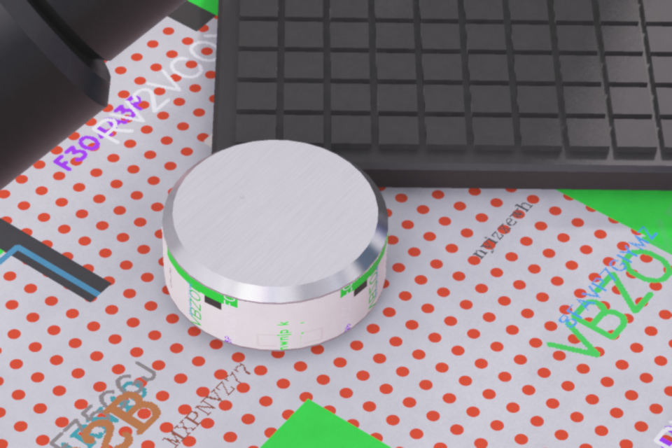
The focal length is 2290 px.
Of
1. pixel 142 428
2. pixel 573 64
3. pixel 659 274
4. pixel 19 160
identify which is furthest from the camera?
pixel 573 64

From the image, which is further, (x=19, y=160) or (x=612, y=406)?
(x=612, y=406)

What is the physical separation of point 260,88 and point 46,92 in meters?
0.41

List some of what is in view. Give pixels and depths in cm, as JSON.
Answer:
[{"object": "can", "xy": [275, 245], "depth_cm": 84.6}]

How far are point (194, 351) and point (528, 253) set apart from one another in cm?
13.8

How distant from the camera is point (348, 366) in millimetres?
852

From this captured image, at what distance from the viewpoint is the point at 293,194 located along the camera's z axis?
86.4 cm

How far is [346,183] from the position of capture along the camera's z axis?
34.21 inches

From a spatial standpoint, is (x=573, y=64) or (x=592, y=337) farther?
(x=573, y=64)

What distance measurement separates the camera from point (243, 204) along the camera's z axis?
86.0 centimetres

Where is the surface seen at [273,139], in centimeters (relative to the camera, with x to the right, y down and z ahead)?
(-2.5, -3.4, 91.1)

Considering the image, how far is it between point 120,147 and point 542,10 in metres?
0.19

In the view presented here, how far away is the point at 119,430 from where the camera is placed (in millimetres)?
828

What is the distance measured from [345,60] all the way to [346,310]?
0.14 m

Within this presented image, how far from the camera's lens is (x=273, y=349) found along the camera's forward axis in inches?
33.47

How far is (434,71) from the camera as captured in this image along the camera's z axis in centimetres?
94.1

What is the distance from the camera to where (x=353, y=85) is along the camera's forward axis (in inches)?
36.76

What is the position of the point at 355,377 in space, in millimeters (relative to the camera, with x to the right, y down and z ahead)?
(7, 57, 848)
